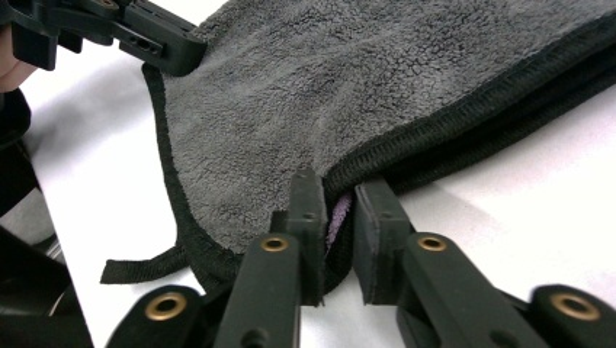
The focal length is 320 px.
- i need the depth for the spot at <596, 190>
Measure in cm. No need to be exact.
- Somewhere near 10 cm.
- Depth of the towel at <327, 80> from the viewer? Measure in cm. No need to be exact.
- Depth: 14 cm.
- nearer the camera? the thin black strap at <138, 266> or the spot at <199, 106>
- The thin black strap at <138, 266> is closest.
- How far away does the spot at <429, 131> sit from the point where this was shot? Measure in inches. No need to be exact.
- Depth: 3 in.
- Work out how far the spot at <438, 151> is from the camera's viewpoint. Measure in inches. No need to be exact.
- It's roughly 4 in from the lens.
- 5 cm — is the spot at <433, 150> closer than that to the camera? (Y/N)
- N
